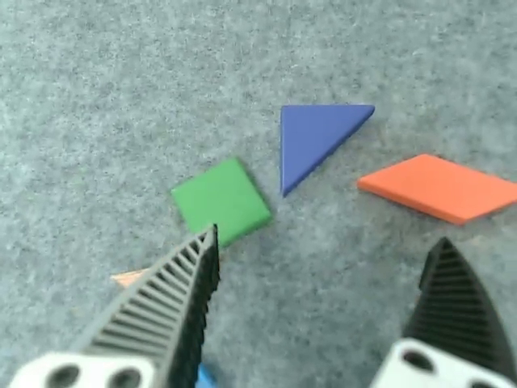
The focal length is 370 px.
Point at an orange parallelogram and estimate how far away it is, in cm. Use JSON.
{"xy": [440, 187], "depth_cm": 15.4}
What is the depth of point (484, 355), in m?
0.08
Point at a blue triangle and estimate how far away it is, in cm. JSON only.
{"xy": [315, 137], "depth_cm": 16.7}
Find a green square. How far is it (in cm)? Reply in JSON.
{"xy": [220, 200], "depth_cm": 15.7}
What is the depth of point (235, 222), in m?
0.15
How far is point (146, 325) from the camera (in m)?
0.08
